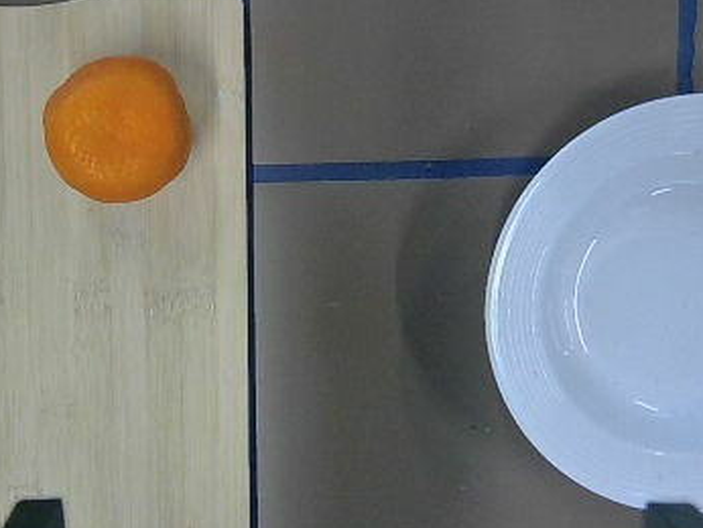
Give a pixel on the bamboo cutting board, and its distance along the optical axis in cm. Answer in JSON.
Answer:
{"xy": [19, 313], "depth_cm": 49.4}

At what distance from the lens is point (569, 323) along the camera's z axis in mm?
527

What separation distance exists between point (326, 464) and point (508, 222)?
170mm

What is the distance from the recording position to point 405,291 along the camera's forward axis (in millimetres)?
527

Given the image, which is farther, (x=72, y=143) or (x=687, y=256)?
(x=687, y=256)

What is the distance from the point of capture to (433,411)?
540mm

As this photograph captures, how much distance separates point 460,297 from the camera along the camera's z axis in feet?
1.744

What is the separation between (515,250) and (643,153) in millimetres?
83

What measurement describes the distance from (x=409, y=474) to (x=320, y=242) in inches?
5.57

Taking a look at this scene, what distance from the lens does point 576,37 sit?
51.6cm

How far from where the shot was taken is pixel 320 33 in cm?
50.0

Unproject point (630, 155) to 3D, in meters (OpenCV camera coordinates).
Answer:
(0.143, -0.056, 0.500)

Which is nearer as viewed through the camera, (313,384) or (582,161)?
(582,161)

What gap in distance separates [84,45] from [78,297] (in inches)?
5.27

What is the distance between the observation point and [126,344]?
503mm

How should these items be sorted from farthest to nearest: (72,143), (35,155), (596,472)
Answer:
(596,472) → (35,155) → (72,143)

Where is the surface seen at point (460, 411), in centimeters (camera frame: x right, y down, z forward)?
(6.0, 8.2, 54.2)

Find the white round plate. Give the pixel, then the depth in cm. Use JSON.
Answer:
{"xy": [693, 301], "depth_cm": 54.1}

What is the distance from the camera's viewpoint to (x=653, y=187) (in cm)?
51.6
